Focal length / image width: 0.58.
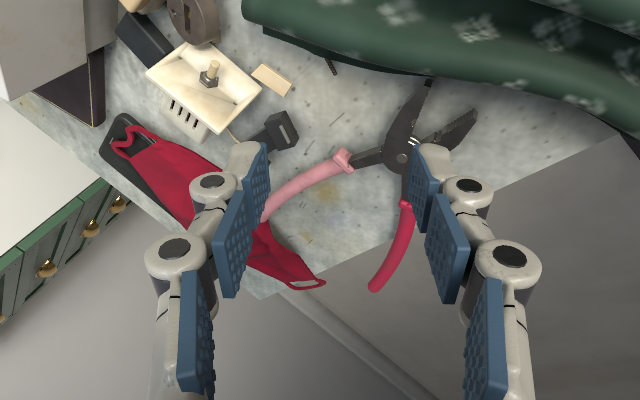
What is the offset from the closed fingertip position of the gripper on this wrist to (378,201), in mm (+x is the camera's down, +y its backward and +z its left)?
(5, -147, -37)

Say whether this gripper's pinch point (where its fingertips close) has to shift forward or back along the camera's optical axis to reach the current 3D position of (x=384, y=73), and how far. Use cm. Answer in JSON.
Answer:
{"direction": "forward", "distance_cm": 8.1}

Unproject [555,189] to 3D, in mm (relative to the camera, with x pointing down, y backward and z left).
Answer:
(-29, -1033, -640)

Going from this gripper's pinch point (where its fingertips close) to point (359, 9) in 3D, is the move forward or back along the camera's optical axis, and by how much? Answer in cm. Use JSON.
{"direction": "forward", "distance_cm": 5.0}

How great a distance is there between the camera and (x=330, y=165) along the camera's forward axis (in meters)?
0.27

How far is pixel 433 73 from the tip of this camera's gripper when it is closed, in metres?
0.09

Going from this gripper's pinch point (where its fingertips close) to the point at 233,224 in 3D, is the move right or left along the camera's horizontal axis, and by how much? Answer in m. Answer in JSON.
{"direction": "left", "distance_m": 0.031}

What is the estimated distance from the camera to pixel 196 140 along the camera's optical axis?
26.0 centimetres

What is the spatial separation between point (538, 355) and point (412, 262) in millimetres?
659

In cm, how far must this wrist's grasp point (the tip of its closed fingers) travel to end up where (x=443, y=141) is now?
10.9

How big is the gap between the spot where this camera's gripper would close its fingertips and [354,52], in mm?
86

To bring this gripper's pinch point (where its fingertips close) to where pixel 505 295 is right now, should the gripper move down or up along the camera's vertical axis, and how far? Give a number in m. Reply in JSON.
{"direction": "down", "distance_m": 0.025}

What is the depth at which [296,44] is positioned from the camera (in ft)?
0.74

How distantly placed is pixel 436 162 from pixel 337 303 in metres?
1.75

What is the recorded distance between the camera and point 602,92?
165mm

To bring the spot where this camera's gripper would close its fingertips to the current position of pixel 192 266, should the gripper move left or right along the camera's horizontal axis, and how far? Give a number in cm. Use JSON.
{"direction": "left", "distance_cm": 3.8}

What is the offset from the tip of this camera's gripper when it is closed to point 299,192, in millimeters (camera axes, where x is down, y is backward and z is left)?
(-2, -157, 23)

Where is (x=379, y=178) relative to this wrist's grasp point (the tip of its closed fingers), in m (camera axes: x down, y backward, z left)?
(-0.012, -0.132, -0.036)

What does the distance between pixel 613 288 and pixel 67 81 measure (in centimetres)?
146.0

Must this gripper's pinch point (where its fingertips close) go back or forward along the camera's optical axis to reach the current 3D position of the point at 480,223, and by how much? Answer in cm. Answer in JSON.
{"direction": "back", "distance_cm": 3.3}
